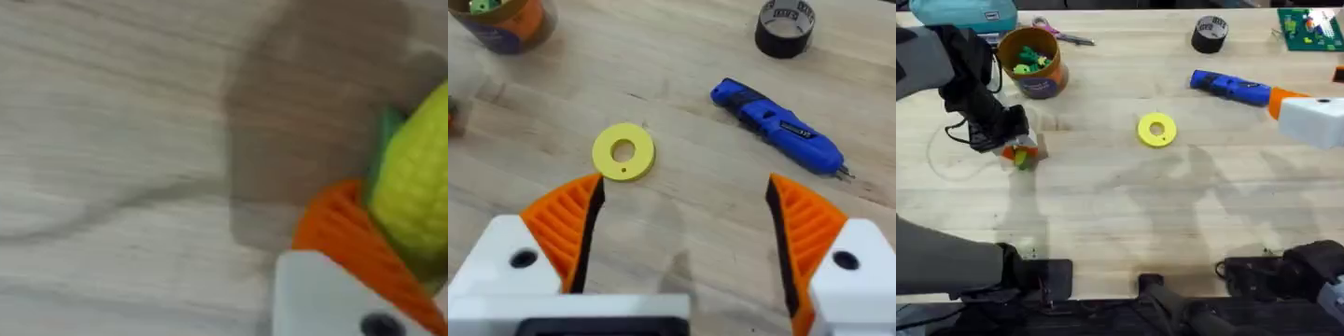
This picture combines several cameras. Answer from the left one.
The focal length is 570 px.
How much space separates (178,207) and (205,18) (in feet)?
0.21

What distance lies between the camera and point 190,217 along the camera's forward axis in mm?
198

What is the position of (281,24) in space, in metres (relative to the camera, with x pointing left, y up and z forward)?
(-0.016, 0.040, 0.162)

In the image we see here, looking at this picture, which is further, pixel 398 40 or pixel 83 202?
pixel 83 202

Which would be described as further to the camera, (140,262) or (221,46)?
(140,262)

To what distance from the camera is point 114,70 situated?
17.0cm

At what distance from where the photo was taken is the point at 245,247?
0.674 feet

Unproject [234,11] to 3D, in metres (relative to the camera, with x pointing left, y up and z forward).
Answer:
(-0.003, 0.043, 0.161)

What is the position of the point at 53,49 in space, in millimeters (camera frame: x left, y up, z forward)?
(48, 33, 167)

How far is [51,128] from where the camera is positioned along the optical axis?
181mm

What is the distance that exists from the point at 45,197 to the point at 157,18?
0.239 feet

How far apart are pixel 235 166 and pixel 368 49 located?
5.4 cm

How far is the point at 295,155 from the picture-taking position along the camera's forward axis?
18.4cm

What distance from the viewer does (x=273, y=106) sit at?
17.5cm

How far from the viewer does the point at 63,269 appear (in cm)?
21.1

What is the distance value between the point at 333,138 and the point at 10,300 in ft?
0.44

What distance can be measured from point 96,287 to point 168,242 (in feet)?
0.12

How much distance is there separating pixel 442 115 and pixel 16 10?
121 mm

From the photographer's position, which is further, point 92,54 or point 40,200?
point 40,200

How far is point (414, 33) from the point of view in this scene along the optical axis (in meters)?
0.16

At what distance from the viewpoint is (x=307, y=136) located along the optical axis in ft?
0.59
